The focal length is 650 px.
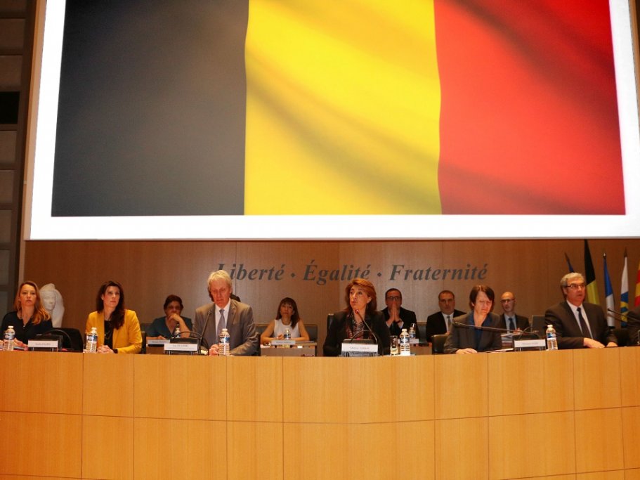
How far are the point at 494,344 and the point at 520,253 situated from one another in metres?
3.39

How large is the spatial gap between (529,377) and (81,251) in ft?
17.7

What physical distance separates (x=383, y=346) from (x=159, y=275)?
386 cm

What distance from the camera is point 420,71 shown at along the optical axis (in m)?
6.18

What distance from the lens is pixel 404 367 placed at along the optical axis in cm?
325

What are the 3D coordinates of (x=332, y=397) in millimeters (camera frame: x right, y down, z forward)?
(62, 767, 3181)

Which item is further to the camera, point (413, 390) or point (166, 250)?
point (166, 250)

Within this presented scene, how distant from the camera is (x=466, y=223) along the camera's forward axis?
19.8ft

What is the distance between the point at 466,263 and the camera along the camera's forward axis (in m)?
7.07

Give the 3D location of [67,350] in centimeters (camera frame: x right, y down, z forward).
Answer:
(-148, 65, 384)

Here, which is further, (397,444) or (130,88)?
(130,88)

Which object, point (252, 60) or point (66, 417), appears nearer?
point (66, 417)

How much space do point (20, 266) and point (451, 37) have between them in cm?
493

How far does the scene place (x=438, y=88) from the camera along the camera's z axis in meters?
6.16

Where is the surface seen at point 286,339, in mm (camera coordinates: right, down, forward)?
(-237, 714, 4702)

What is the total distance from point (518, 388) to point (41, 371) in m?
2.54

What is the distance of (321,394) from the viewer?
319 centimetres

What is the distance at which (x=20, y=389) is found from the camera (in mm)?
3537

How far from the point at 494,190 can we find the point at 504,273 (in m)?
1.34

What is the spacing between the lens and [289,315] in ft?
19.2

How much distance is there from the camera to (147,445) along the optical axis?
3332 mm
